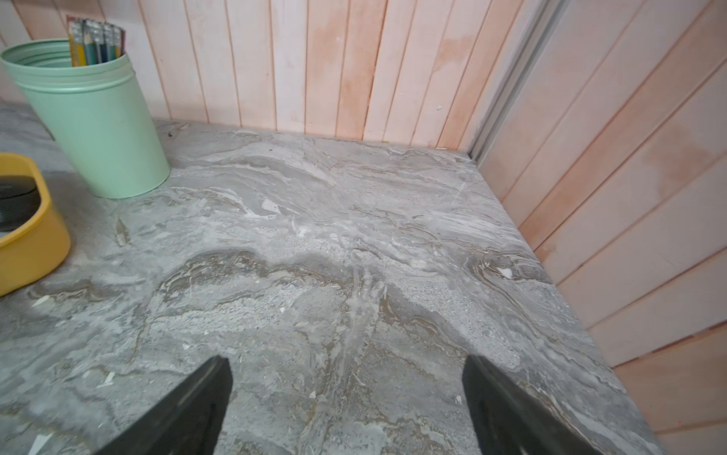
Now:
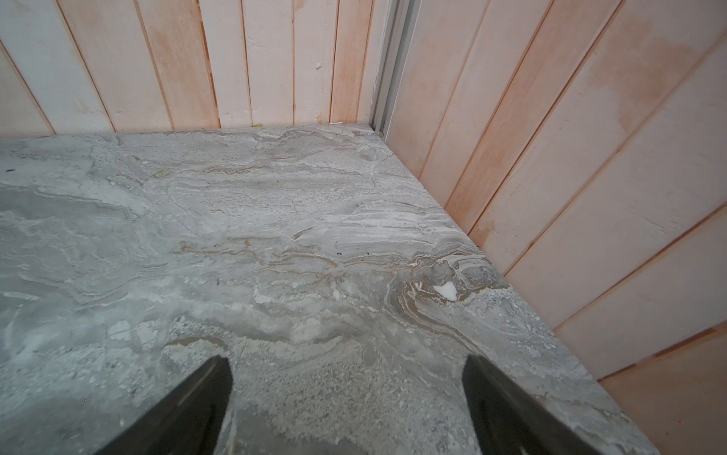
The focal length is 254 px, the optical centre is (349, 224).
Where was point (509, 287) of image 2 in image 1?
[552, 284]
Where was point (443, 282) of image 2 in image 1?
[504, 267]
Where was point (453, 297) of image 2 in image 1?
[509, 277]
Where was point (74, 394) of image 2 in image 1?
[322, 254]
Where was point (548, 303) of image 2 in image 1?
[585, 310]
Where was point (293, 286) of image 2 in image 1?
[412, 242]
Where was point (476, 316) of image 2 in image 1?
[522, 290]
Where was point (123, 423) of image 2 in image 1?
[342, 270]
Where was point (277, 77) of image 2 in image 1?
[409, 112]
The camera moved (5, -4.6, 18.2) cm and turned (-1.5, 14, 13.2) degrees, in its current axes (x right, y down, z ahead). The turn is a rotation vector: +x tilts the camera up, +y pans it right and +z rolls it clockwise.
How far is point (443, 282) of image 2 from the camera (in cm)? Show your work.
Same point in image 1: (504, 267)
Lens distortion: small
Without the rotation = (504, 267) rotated by (1.5, -14, -13.2) degrees = (433, 230)
Shift in y = 230 - 282 = -52 px
Pixels from centre = 230 - 224 = 6 px
Depth = (focal length * move down - pixels from centre * move ahead) / shift = (254 * (-4.6) - 6 * 18.2) / (-52) = (-1168.4 - 109.2) / (-52) = -1277.6 / (-52) = 24.6 cm
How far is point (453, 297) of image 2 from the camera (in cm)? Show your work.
Same point in image 1: (509, 277)
Lens distortion: small
Without the rotation = (509, 277) rotated by (1.5, -14, -13.2) degrees = (439, 238)
Shift in y = 238 - 297 = -59 px
Pixels from centre = 238 - 224 = 14 px
Depth = (focal length * move down - pixels from centre * move ahead) / shift = (254 * (-4.6) - 14 * 18.2) / (-59) = (-1168.4 - 254.8) / (-59) = -1423.2 / (-59) = 24.1 cm
